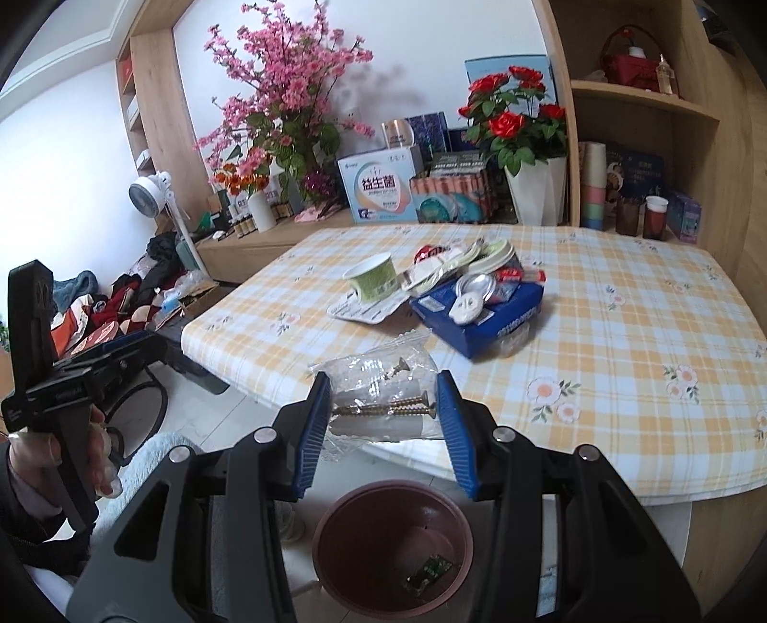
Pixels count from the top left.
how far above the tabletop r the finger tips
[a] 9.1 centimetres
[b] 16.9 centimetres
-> b
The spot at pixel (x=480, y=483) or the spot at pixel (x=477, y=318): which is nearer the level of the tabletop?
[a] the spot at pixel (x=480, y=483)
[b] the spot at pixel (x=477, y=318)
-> b
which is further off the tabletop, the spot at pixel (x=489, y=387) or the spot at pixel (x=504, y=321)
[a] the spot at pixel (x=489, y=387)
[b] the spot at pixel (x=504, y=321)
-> b
